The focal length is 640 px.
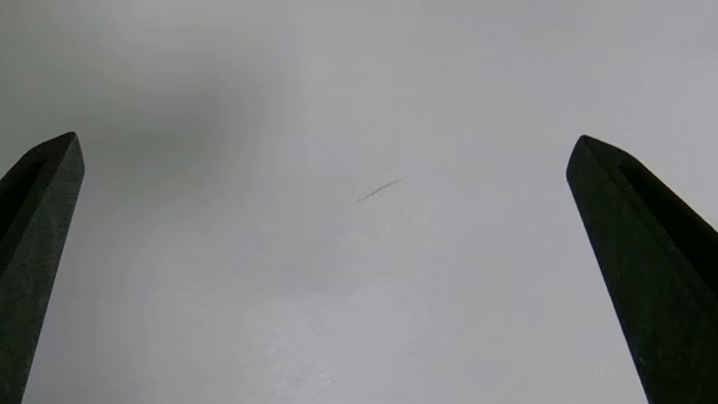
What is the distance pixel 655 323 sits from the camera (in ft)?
0.31

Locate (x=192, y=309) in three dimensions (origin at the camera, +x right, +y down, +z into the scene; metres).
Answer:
(-0.073, 0.047, 0.271)

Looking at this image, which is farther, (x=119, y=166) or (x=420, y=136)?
(x=420, y=136)

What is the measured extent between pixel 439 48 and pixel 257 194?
11.0 centimetres

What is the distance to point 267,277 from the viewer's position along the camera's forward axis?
0.920ft

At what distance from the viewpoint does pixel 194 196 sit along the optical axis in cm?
27.1

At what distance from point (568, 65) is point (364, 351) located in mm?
169

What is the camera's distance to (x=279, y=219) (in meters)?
0.28

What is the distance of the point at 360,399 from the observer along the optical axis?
11.52 inches

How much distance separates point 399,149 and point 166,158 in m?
0.11

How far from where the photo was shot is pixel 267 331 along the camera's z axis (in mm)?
280

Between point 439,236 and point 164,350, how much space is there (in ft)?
0.44

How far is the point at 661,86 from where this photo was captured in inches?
13.37

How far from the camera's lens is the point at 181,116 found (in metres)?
0.27

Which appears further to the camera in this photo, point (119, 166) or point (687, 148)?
point (687, 148)

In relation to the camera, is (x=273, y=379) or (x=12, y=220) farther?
(x=273, y=379)

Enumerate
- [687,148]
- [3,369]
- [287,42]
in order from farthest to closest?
[687,148]
[287,42]
[3,369]

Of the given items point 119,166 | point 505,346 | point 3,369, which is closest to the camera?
point 3,369

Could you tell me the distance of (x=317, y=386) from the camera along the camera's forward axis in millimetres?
287

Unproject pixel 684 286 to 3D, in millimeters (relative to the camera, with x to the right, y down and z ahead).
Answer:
(41, 11, 88)

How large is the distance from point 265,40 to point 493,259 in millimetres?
147

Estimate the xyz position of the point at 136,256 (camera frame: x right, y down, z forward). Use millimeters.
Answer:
(-96, 23, 264)

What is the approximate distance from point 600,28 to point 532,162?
0.08 meters
